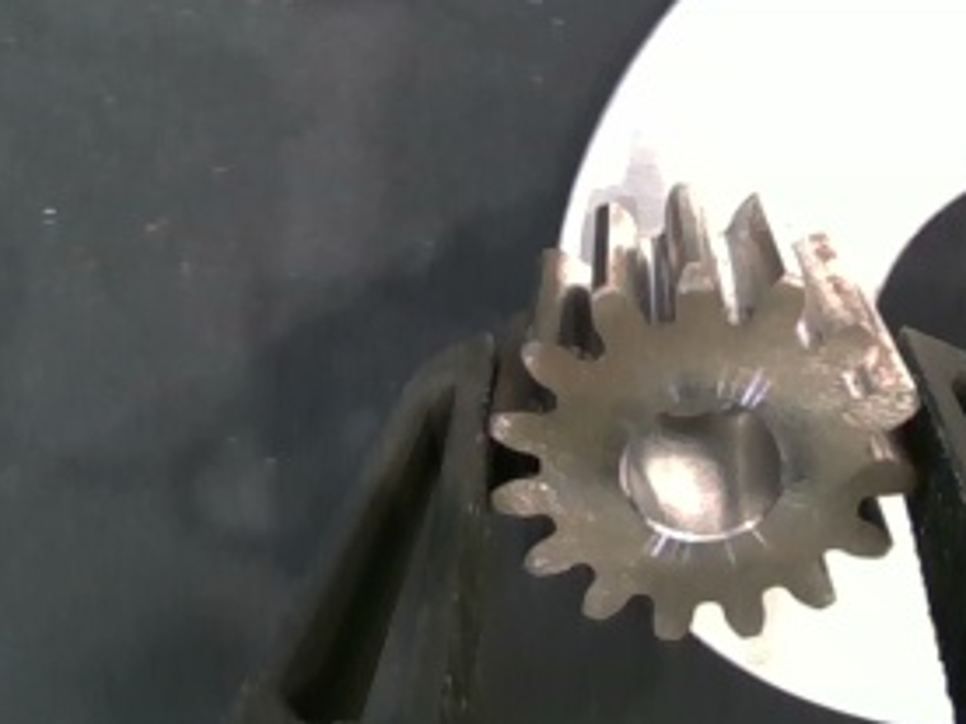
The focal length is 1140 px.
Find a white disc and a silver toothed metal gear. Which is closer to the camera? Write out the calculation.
White disc: pixel (894, 57), depth ≈ 14.3 cm
Silver toothed metal gear: pixel (715, 365), depth ≈ 10.3 cm
Depths: 10.3 < 14.3
Closer to the camera: silver toothed metal gear
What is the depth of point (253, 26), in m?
0.150
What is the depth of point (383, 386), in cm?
17.1
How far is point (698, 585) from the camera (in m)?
0.114
